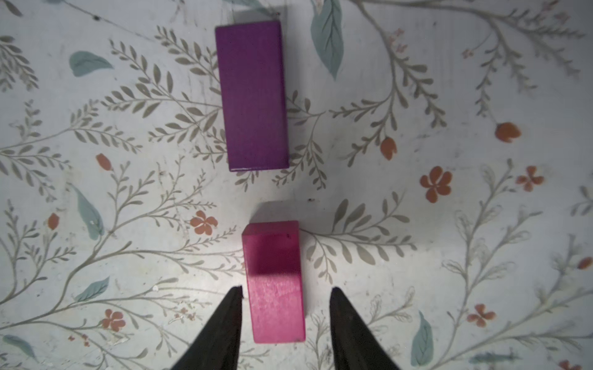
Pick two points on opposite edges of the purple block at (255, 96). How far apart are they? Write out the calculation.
Physical size ≈ 2.8 cm
Edges: (222, 99), (284, 94)
Size in the image = √((284 − 222)² + (99 − 94)²) = 62 px
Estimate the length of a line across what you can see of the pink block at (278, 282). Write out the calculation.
Physical size ≈ 2.8 cm
Edges: (247, 284), (301, 281)
Size in the image = √((301 − 247)² + (284 − 281)²) = 54 px
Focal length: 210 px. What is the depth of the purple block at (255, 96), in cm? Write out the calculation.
Depth = focal length × physical size ÷ size in the image = 210 × 2.8 ÷ 62 = 9.5 cm
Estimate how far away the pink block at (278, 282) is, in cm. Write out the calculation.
Depth = focal length × physical size ÷ size in the image = 210 × 2.8 ÷ 54 = 10.9 cm
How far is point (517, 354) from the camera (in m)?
0.123
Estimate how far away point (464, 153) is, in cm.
10.5
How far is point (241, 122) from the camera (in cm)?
9.6
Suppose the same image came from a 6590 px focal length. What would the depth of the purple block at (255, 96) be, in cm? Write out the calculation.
Depth = focal length × physical size ÷ size in the image = 6590 × 2.8 ÷ 62 = 297.6 cm
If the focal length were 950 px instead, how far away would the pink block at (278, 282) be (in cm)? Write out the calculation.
Depth = focal length × physical size ÷ size in the image = 950 × 2.8 ÷ 54 = 49.3 cm
